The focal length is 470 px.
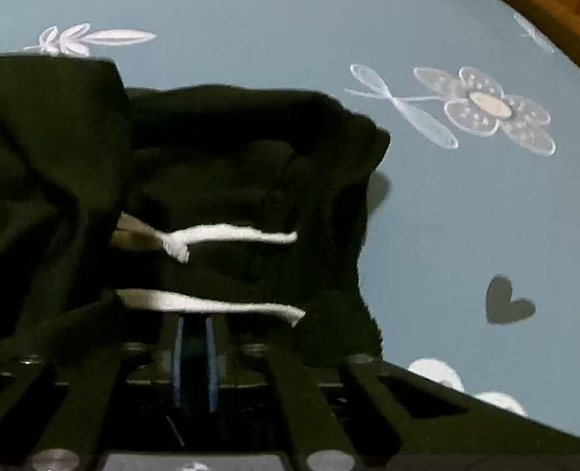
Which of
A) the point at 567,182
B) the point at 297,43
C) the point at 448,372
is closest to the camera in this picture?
the point at 448,372

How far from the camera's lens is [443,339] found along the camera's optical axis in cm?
24.3

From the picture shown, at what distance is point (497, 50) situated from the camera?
0.55 metres

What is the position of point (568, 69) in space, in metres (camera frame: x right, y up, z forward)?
(0.434, 0.238, 0.587)

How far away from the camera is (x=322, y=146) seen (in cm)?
27.2

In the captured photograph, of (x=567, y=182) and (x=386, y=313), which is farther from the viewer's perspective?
(x=567, y=182)

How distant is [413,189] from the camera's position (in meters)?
0.32

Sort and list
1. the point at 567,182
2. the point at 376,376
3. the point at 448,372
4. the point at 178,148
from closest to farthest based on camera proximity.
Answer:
1. the point at 376,376
2. the point at 448,372
3. the point at 178,148
4. the point at 567,182

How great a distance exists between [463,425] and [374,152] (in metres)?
0.21

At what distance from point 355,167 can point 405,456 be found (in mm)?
199

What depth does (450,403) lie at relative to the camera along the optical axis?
3.01 inches

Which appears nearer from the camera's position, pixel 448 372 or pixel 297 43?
pixel 448 372

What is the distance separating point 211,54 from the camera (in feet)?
1.29

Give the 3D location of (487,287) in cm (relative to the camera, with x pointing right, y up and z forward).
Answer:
(12.5, -3.2, 27.5)

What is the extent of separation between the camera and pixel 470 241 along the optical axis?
0.30 m

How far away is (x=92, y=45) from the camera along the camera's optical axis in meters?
0.38

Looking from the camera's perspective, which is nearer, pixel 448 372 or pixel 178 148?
pixel 448 372

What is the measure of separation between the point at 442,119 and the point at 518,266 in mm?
160

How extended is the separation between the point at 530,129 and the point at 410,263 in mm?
262

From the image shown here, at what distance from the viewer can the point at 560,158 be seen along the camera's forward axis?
1.320ft

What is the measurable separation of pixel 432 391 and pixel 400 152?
285mm

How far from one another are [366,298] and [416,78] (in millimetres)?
278

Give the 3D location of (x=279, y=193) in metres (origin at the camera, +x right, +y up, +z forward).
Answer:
(-0.005, 0.022, 0.243)
